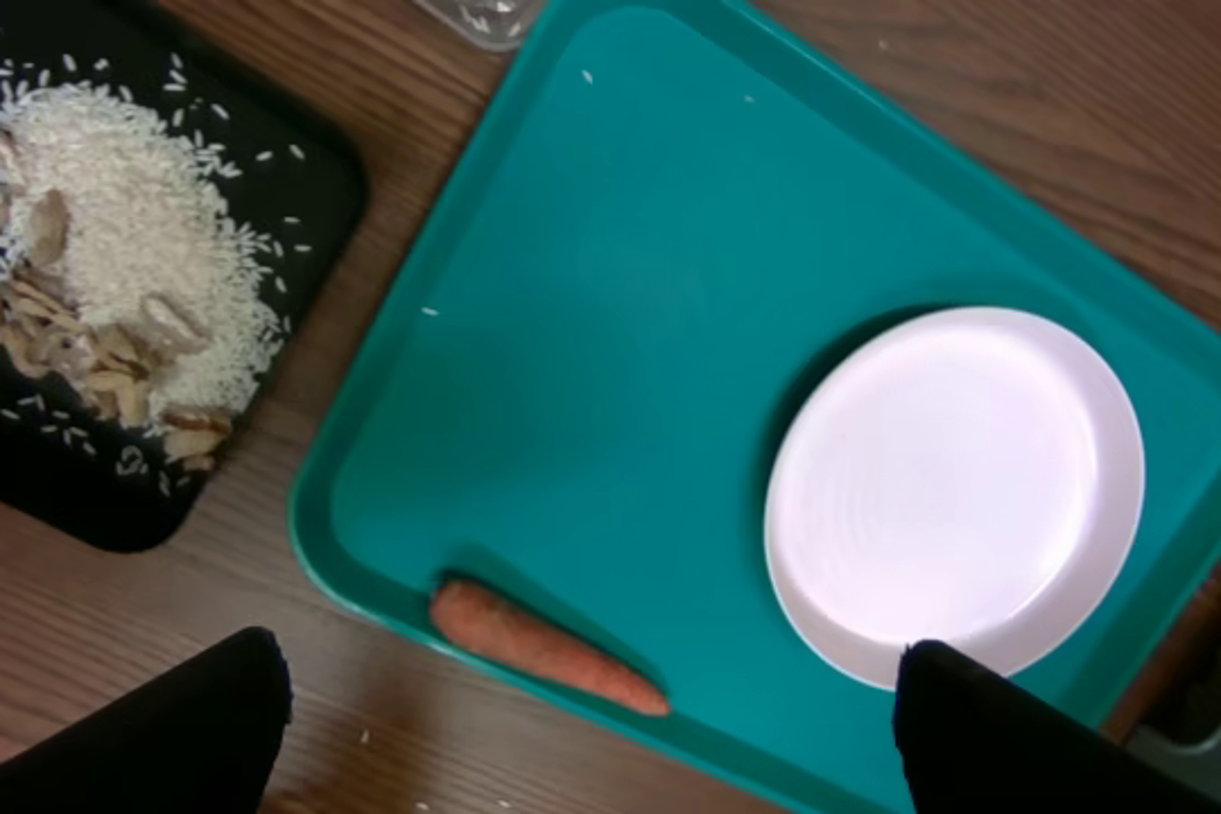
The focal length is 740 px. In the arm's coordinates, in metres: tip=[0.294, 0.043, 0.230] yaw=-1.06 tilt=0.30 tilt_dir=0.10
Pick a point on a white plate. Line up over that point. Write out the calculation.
White plate: at (957, 489)
Spot straight below the gripper: (527, 388)
Offset right in the image ≈ 0.207 m
Offset up in the image ≈ -0.050 m
Image right, in the arm's axes = (cos(yaw), sin(yaw)) = (cos(-1.06), sin(-1.06)) = (0.489, -0.872)
Image up, in the arm's axes = (-sin(yaw), cos(yaw)) = (0.872, 0.489)
Move = offset right × image right + offset up × image up = 0.207 × (0.489, -0.872) + (-0.050) × (0.872, 0.489) = (0.058, -0.205) m
Goal = tip + move = (0.294, 0.043) + (0.058, -0.205) = (0.352, -0.162) m
Distance to move = √(0.058² + (-0.205)²) = 0.213 m
Lined up already (within 0.02 m)? 0.213 ≥ 0.02, so no
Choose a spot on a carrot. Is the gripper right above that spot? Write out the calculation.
Carrot: at (480, 620)
Spot straight below the gripper: (527, 388)
Offset right in the image ≈ -0.021 m
Offset up in the image ≈ -0.096 m
Image right, in the arm's axes = (cos(yaw), sin(yaw)) = (cos(-1.06), sin(-1.06)) = (0.489, -0.872)
Image up, in the arm's axes = (-sin(yaw), cos(yaw)) = (0.872, 0.489)
Move = offset right × image right + offset up × image up = -0.021 × (0.489, -0.872) + (-0.096) × (0.872, 0.489) = (-0.094, -0.029) m
Goal = tip + move = (0.294, 0.043) + (-0.094, -0.029) = (0.200, 0.014) m
Distance to move = √((-0.094)² + (-0.029)²) = 0.098 m
Lined up (within 0.02 m)? 0.098 ≥ 0.02, so no
